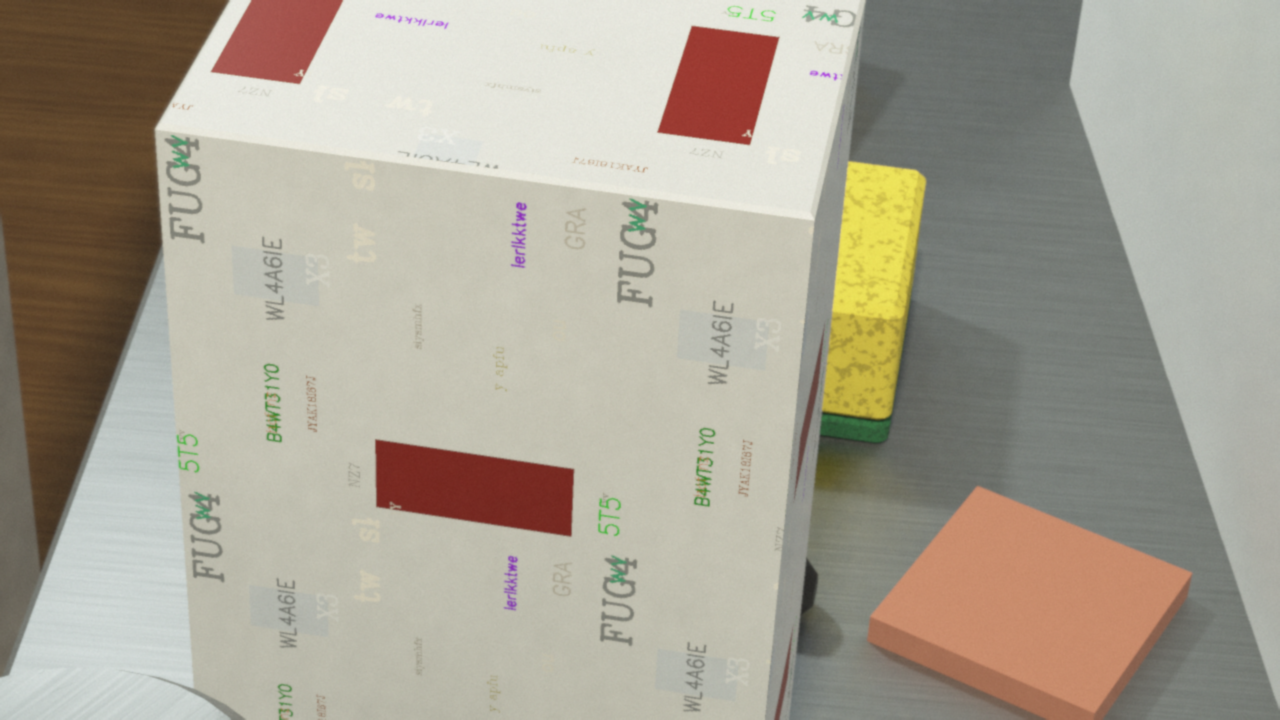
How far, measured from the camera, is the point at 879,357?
64.0 cm

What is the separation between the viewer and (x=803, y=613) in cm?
60.9

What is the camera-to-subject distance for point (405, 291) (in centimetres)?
44.5

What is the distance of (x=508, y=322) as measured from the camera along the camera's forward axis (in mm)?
445

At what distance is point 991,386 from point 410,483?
0.239m

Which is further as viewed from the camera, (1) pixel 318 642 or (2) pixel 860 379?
(2) pixel 860 379

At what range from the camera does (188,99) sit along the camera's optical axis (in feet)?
1.444

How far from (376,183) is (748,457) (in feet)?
0.240

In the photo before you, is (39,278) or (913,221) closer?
(913,221)

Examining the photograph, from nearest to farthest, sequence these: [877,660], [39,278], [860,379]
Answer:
[877,660]
[860,379]
[39,278]

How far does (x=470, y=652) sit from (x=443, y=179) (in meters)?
0.096

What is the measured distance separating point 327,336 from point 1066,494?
0.797 feet

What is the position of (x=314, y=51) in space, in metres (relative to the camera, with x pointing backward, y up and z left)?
(-0.453, 0.049, 0.051)

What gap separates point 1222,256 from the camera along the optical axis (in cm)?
63.4

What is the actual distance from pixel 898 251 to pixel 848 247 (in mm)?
11

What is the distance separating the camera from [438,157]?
430mm

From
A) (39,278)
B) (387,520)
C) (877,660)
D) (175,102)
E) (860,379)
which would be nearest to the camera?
(175,102)

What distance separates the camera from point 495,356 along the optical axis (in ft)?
1.473

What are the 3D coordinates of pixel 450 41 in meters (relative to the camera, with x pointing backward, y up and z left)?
(-0.457, 0.051, 0.030)

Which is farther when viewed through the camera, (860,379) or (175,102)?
(860,379)

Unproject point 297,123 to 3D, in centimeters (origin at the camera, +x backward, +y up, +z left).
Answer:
(-43.6, 3.6, 5.2)

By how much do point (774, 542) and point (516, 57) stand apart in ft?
0.288

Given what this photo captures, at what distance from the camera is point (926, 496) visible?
64.2 cm
